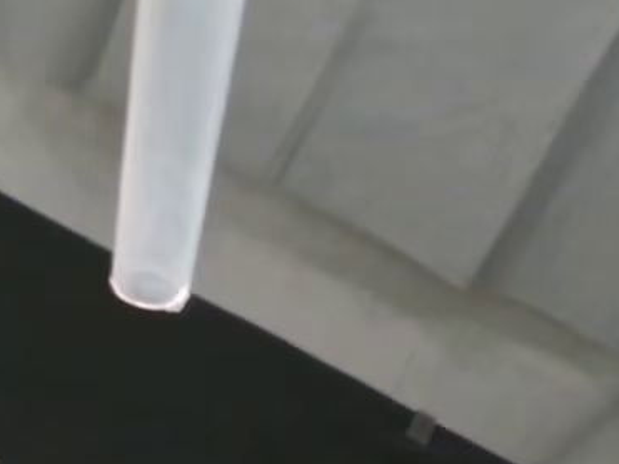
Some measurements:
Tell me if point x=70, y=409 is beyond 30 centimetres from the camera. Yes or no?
yes

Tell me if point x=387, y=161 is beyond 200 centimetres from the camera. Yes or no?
no

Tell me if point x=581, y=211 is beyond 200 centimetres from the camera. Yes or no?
no

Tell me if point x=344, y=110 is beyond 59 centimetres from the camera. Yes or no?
yes

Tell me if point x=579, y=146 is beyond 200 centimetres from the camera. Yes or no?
no

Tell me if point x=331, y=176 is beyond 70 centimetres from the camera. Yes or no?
yes

